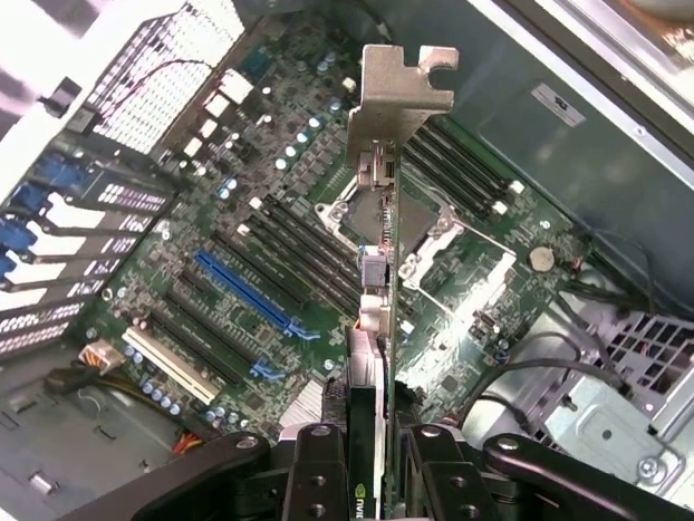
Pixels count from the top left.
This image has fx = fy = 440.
- Give the pixel coordinates of the CPU socket.
- (436, 242)
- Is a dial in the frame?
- no
- Estimate depth: the gpu.
- 0.152 metres
